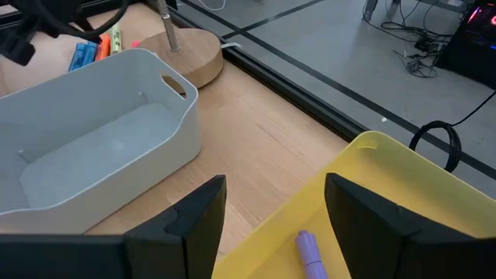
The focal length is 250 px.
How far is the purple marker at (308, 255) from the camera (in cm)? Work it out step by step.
True span ≈ 1.6 cm
Endpoints: (300, 258), (319, 253)
Span in pixels = √((319 − 300)² + (258 − 253)²) = 20 px
Distance from the camera = focal length × true span / span in pixels = 250 × 1.6 / 20 = 20.0 cm
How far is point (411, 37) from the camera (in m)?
2.15
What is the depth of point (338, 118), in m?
0.31
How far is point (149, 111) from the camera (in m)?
0.34
